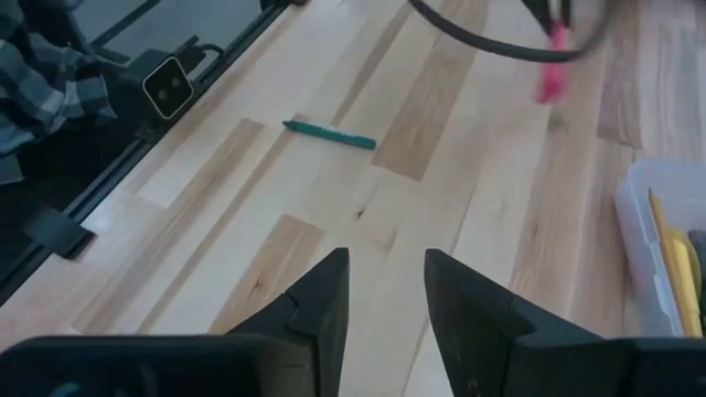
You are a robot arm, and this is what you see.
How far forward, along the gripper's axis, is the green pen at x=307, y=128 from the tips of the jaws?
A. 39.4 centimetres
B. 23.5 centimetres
B. 23.5 centimetres
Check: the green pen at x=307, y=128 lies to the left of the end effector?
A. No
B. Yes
B. Yes
